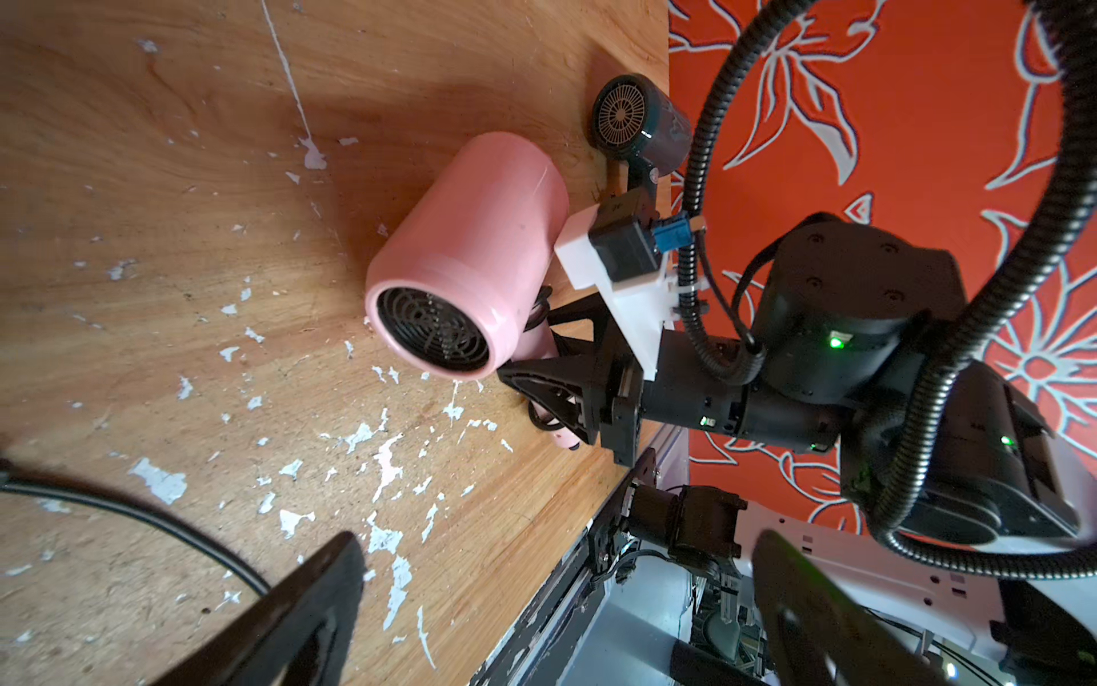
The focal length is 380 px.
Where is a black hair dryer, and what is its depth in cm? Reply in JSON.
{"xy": [641, 132], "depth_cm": 33.0}
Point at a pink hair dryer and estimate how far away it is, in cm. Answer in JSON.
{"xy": [455, 275], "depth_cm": 14.0}
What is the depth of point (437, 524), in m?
0.22
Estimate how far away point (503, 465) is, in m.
0.26
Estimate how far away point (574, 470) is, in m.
0.34
